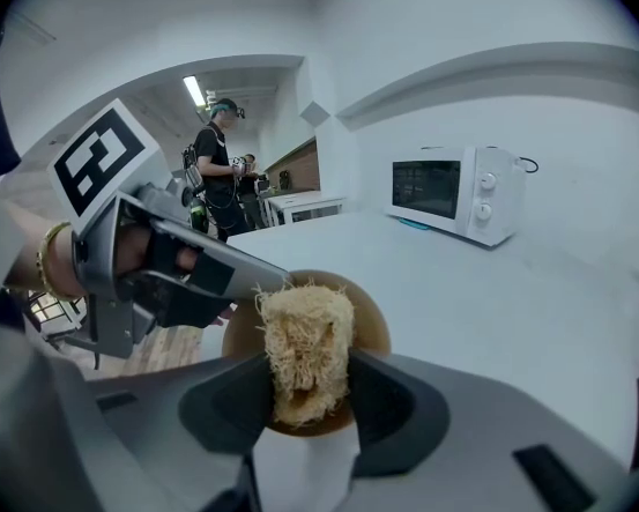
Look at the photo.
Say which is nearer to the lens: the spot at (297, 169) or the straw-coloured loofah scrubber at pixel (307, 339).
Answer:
the straw-coloured loofah scrubber at pixel (307, 339)
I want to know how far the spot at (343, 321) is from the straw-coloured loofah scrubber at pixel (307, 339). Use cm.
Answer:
Approximately 2.2 cm.
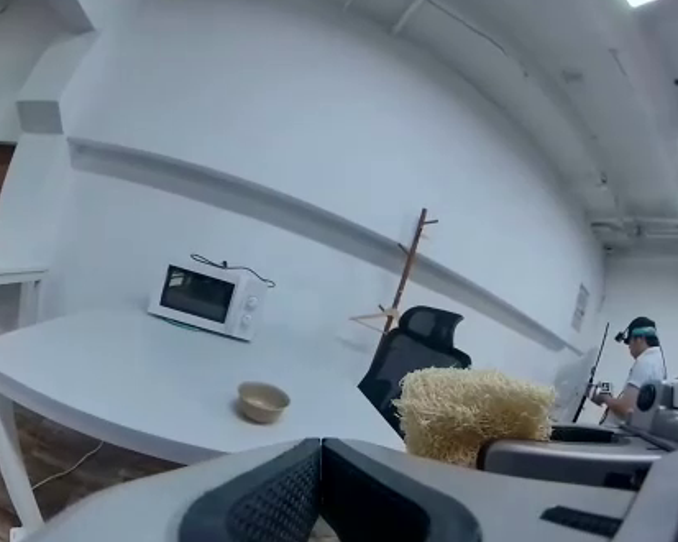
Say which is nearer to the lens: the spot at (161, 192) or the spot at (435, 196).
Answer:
the spot at (161, 192)
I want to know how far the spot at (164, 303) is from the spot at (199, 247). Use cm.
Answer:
Approximately 53.8 cm.
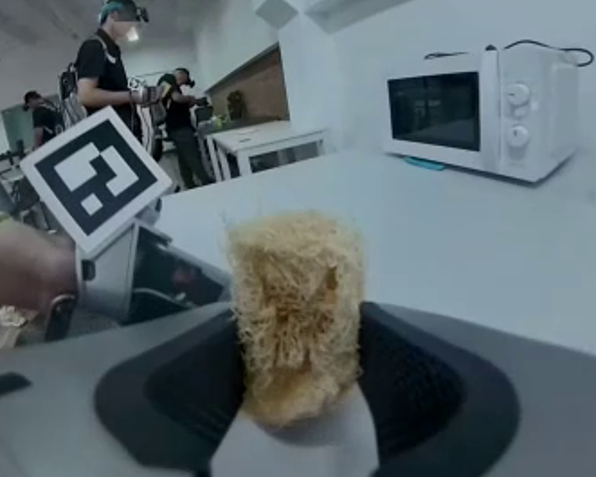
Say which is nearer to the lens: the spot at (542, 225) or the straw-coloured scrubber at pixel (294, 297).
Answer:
the straw-coloured scrubber at pixel (294, 297)
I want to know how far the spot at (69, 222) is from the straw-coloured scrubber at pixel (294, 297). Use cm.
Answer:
Approximately 11.9 cm.
